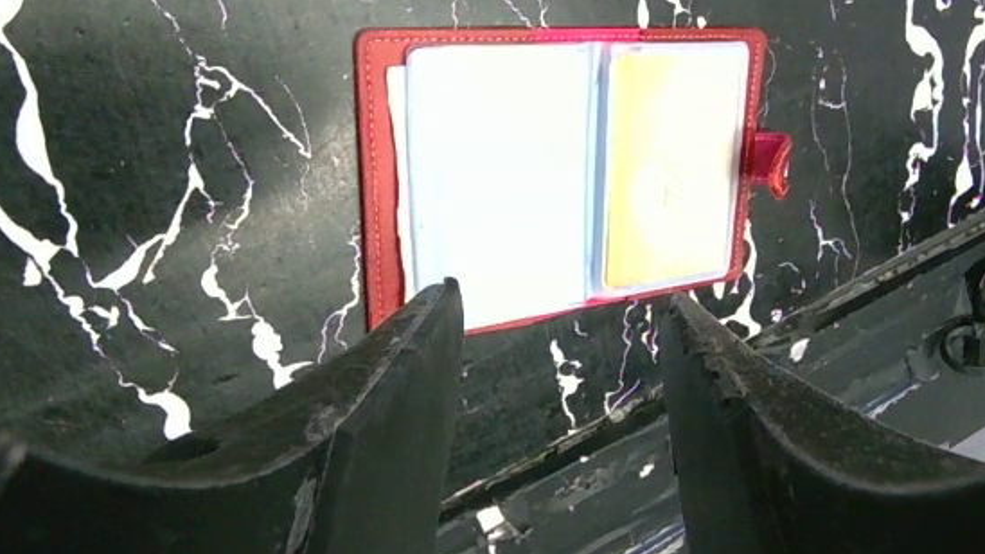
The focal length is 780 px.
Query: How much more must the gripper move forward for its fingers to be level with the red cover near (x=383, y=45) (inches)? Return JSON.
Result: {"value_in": 4.2}
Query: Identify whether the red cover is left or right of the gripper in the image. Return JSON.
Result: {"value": "left"}
